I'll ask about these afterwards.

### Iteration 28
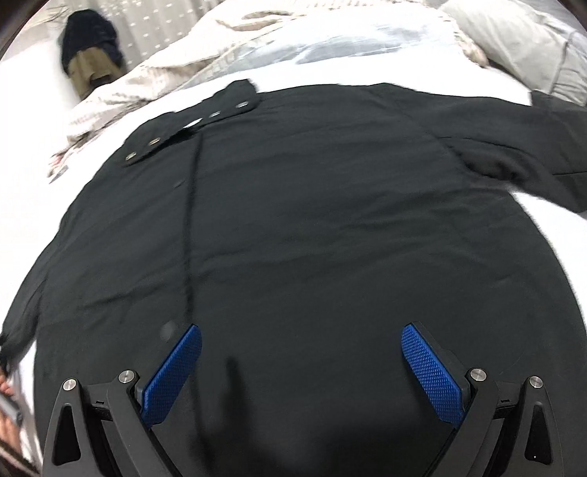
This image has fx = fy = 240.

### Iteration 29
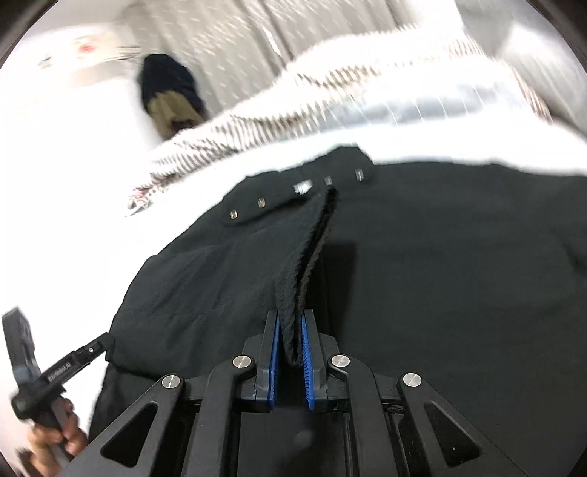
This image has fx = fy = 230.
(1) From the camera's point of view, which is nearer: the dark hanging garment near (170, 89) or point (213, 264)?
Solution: Point (213, 264)
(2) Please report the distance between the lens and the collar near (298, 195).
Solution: 30.0 centimeters
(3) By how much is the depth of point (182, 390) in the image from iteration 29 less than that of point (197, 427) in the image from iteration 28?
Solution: 3.6 centimeters
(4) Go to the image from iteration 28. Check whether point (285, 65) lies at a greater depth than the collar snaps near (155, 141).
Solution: Yes
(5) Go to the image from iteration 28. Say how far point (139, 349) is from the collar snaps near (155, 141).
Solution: 26.9 centimeters
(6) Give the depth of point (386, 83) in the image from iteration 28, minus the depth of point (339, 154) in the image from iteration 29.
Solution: -8.3 centimeters
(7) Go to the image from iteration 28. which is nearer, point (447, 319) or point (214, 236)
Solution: Point (447, 319)
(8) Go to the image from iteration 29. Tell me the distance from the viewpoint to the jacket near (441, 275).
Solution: 15.3 centimeters
